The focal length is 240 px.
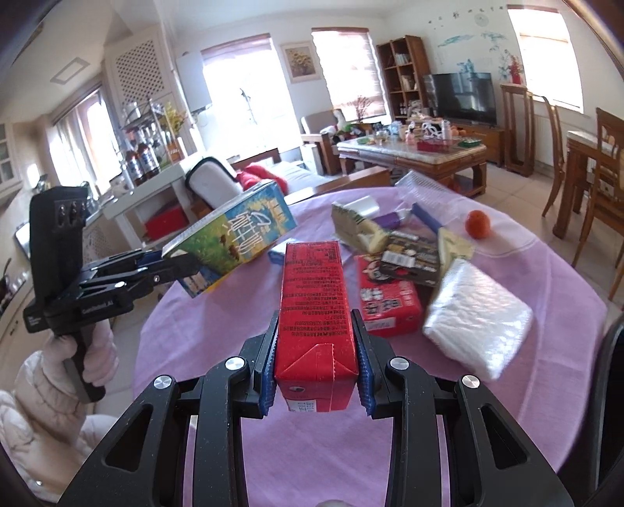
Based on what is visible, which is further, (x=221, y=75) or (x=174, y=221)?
(x=221, y=75)

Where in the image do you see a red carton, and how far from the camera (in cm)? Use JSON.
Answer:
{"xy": [314, 312], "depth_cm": 10.1}

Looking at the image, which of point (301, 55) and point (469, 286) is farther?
point (301, 55)

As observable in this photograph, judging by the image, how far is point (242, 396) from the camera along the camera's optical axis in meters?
0.066

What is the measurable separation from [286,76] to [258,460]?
3899 mm

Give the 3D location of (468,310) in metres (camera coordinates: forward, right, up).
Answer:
(0.160, 0.123, -0.039)

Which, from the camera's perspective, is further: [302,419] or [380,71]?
[380,71]

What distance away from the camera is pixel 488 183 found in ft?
6.205

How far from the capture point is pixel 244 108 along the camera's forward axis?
2.777 metres

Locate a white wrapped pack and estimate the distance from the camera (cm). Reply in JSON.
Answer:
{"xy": [478, 322], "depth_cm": 15.1}

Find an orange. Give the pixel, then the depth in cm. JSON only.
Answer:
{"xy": [478, 224], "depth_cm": 27.0}

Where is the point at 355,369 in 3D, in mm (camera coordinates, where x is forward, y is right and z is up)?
(81, 15, -39)

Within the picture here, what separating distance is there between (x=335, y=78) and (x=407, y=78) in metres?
1.198

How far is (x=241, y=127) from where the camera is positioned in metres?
2.886

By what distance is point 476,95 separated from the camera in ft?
6.732

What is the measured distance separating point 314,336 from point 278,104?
3.696 m

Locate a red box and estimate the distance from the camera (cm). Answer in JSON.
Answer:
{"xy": [388, 300], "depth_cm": 20.0}

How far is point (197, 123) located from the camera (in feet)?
8.499

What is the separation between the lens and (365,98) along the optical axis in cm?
324.6

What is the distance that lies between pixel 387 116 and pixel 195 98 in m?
3.145

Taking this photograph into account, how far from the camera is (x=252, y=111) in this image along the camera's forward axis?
9.310 feet
